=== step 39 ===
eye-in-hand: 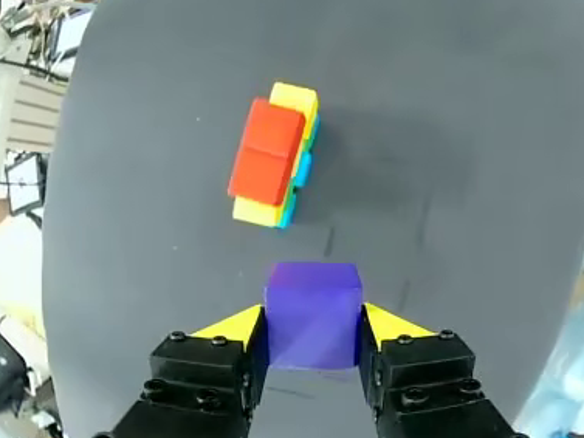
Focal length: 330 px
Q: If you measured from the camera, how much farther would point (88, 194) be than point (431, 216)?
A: Roughly 0.060 metres.
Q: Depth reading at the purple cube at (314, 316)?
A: Around 0.093 metres.
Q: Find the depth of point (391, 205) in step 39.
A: I'd estimate 0.294 metres.
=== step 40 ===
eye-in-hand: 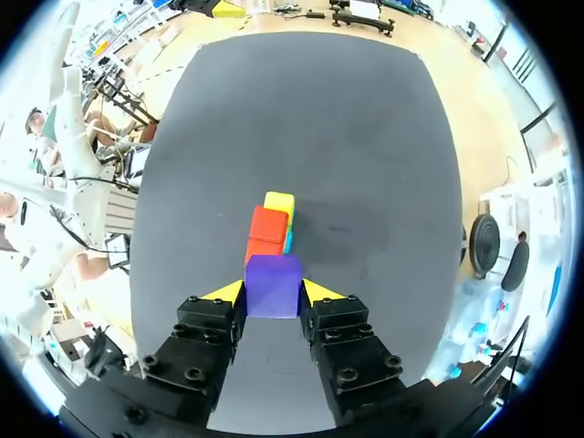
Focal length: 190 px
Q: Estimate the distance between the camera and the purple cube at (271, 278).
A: The purple cube at (271, 278) sits about 0.089 metres away.
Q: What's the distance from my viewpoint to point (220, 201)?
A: Looks like 0.315 metres.
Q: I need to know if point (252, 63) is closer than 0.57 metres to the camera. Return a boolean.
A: True
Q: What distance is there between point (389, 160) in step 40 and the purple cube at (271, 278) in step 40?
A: Best guess: 0.295 metres.
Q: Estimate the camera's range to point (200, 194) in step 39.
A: Roughly 0.323 metres.
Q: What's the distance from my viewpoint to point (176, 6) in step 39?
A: Somewhere near 0.308 metres.
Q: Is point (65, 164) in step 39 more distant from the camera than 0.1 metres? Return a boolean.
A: True
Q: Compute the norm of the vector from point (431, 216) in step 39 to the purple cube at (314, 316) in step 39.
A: approx 0.234 metres
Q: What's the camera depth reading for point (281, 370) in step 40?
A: Around 0.260 metres.
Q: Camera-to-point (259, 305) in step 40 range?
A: I'd estimate 0.092 metres.
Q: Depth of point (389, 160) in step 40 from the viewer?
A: 0.280 metres, roughly.
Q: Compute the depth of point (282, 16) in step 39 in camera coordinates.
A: About 0.291 metres from the camera.
